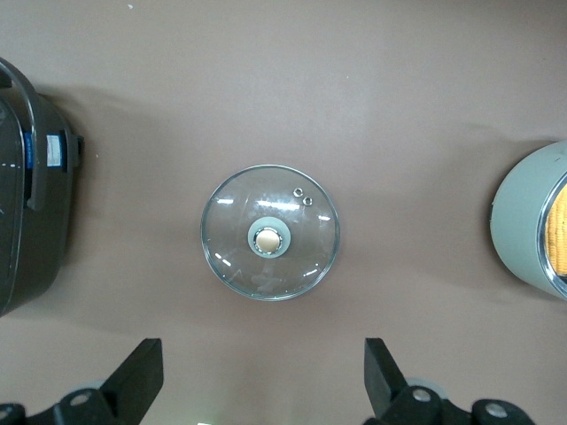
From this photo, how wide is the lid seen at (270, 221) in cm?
The lid seen at (270, 221): about 23.8 cm.
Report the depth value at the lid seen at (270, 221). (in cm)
Approximately 56.0 cm.
